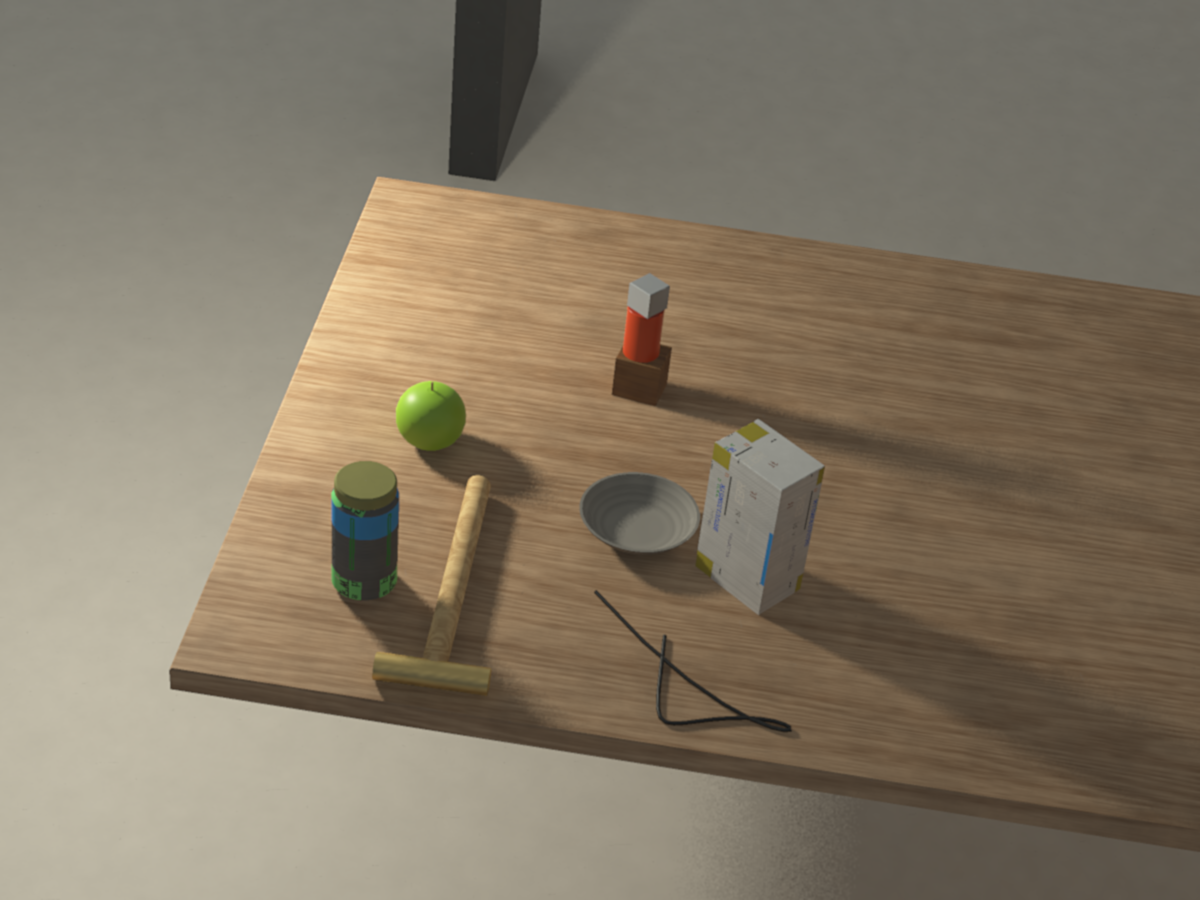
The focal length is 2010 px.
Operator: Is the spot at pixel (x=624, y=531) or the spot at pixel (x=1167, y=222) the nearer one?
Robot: I'd say the spot at pixel (x=624, y=531).
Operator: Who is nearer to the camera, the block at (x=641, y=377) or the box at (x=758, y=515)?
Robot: It's the box.
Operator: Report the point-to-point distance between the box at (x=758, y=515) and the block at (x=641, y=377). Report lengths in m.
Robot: Around 0.35 m.
